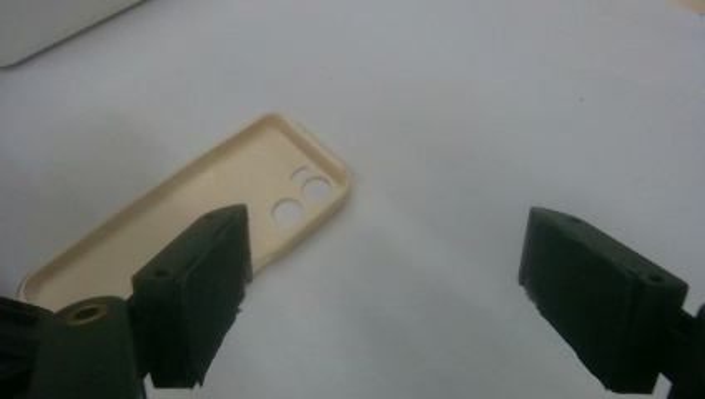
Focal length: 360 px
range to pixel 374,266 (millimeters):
186
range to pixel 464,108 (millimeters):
235
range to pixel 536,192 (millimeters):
201
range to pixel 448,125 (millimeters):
229
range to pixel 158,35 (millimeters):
293
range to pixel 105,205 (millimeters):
214
